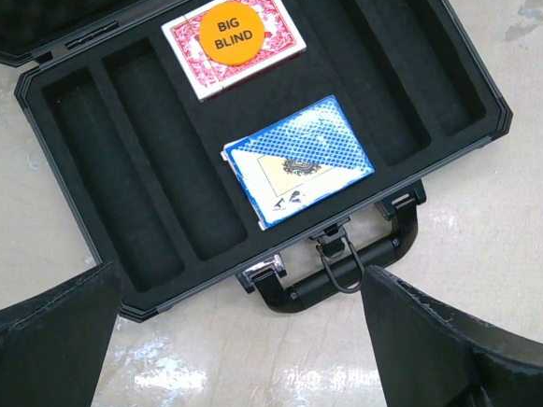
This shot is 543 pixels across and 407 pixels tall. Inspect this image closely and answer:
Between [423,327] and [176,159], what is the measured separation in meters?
0.262

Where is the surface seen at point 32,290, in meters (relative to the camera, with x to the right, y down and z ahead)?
(-0.207, 0.075, 0.341)

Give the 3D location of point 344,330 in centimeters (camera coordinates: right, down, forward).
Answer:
(6.3, 11.0, 34.9)

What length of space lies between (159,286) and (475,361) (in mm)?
253

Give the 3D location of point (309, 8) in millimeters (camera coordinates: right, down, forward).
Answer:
(32, -162, 336)

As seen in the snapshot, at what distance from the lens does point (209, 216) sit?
1.034ft

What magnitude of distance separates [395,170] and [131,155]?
0.199 metres

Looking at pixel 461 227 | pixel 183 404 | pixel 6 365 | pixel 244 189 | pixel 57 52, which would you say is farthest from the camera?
pixel 461 227

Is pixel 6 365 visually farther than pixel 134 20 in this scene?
No

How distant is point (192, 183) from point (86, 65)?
0.121 metres

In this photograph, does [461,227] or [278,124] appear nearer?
[278,124]

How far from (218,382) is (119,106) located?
0.240 m

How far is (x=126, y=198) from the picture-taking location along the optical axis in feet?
1.045

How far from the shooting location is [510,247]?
0.361 meters

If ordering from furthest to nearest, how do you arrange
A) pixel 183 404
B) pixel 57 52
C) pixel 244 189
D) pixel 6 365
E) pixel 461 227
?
pixel 461 227 → pixel 183 404 → pixel 57 52 → pixel 244 189 → pixel 6 365

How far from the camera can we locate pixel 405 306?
10.5 centimetres

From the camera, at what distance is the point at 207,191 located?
318 millimetres

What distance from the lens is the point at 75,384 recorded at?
109mm

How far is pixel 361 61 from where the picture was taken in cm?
33.4

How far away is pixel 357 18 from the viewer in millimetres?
327

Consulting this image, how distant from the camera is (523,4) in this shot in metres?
0.380

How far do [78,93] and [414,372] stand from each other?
0.323 m
